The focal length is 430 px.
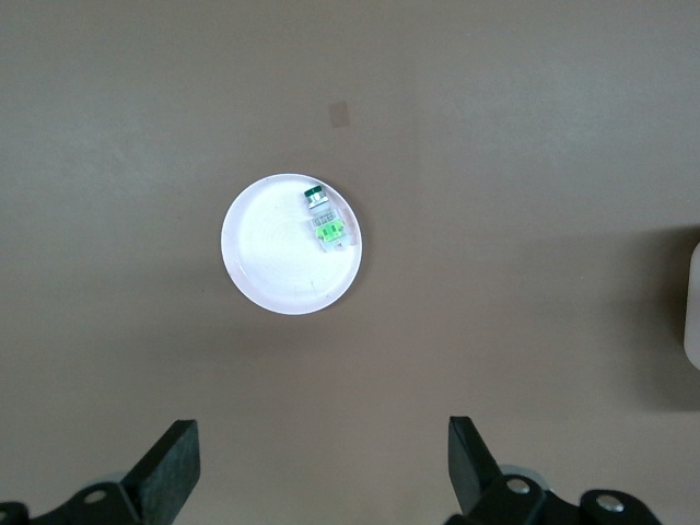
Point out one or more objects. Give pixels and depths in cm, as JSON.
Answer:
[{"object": "component", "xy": [324, 225], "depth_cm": 53.0}, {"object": "plate", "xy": [268, 263], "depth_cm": 57.1}]

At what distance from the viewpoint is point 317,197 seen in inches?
20.78

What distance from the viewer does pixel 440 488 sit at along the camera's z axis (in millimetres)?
621

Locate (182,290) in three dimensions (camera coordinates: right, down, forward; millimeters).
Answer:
(-239, 32, 589)

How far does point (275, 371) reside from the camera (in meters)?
0.603

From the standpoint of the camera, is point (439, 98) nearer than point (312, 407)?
Yes

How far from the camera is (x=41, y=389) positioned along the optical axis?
0.632m

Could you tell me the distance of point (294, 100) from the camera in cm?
53.3

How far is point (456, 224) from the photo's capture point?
1.799 feet

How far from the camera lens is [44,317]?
2.001 ft

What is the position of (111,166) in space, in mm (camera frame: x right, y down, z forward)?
(-325, -134, 563)

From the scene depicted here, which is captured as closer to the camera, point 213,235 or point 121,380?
point 213,235

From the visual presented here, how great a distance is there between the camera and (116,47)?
535 millimetres

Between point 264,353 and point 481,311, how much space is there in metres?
0.306

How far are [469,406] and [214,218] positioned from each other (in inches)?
17.18

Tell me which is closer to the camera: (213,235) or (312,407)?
(213,235)

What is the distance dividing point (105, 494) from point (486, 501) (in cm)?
9.3

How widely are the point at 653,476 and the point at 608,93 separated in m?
0.527
